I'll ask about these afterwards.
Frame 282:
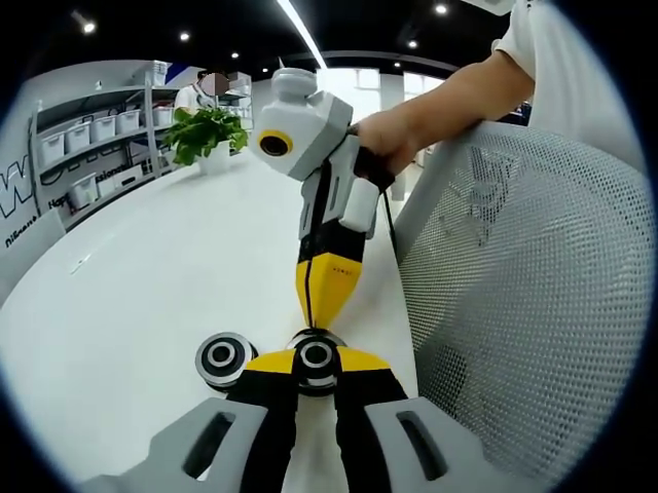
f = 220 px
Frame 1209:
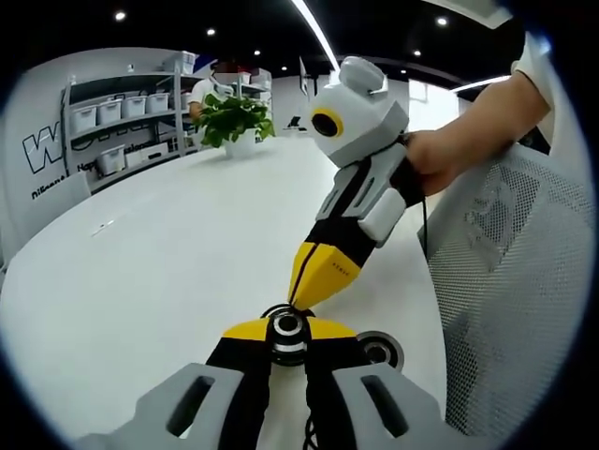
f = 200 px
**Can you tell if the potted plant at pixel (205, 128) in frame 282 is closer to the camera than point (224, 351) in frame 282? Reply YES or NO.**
NO

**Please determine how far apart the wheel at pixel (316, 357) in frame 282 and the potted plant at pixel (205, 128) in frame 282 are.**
84.5cm

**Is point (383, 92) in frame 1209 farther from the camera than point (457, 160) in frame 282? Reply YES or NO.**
NO

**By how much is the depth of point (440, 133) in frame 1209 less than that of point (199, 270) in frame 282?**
9.4cm

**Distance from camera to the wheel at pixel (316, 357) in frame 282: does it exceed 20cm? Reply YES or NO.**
NO

